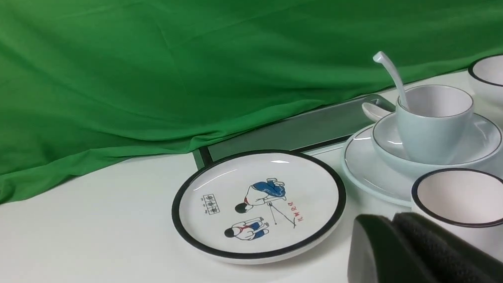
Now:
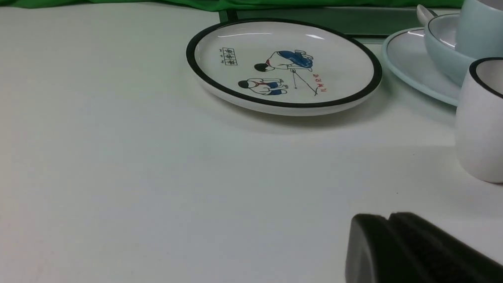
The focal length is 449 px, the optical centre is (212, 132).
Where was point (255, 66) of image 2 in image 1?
[236, 208]
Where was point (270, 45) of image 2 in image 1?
[245, 180]
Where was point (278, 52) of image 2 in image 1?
[253, 186]
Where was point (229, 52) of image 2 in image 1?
[209, 199]
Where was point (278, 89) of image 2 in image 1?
[261, 230]
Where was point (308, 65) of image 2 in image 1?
[282, 193]
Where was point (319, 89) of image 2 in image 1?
[296, 219]
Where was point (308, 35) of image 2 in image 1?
[274, 161]
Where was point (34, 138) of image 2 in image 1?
out of view
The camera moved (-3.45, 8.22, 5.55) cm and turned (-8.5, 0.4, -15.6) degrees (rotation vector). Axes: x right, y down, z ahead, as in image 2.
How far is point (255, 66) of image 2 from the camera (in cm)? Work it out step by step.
Match in image 1: (236, 208)
Lens distortion: small
Without the rotation = (236, 208) rotated by (8.5, -0.4, 15.6) degrees = (220, 145)
Disparity in y = 145 − 66 = 79 px
Pixels from centre = 145 − 132 = 13 px
Depth = (focal length × move down − pixels from centre × move ahead) ÷ disparity = (449 × 8.22 − 13 × 5.55) ÷ 79 = (3690.78 − 72.15) ÷ 79 = 3618.63 ÷ 79 = 45.8 cm
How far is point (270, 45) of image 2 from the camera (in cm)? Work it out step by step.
Match in image 1: (245, 180)
Lens distortion: small
Without the rotation = (245, 180) rotated by (8.5, -0.4, 15.6) degrees = (237, 121)
Disparity in y = 121 − 45 = 76 px
Pixels from centre = 121 − 132 = -11 px
Depth = (focal length × move down − pixels from centre × move ahead) ÷ disparity = (449 × 8.22 − (-11) × 5.55) ÷ 76 = (3690.78 − (-61.05)) ÷ 76 = 3751.83 ÷ 76 = 49.4 cm
